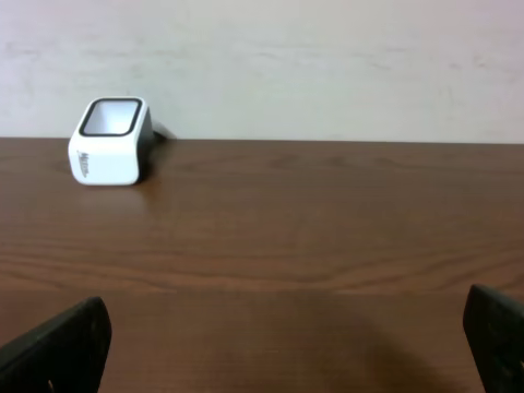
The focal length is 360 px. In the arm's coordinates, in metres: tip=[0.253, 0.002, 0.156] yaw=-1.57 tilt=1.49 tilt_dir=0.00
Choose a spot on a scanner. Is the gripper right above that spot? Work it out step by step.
Scanner: pixel (110, 141)
Where the gripper would land: below the picture
Gap right in the picture ≈ -0.213 m
Gap up in the picture ≈ 0.356 m
Picture right, in the arm's axes = (cos(yaw), sin(yaw)) = (cos(-1.57), sin(-1.57)) = (0.001, -1.000)
Picture up, in the arm's axes = (-sin(yaw), cos(yaw)) = (1.000, 0.001)
Move = gap right * picture right + gap up * picture up = -0.213 * (0.001, -1.000) + 0.356 * (1.000, 0.001) = (0.356, 0.213) m
Goal = tip + move = (0.253, 0.002) + (0.356, 0.213) = (0.609, 0.215) m
Length of the move = sqrt(0.356^2 + 0.213^2) = 0.415 m
Lined up (within 0.02 m)? 0.415 >= 0.02, so no
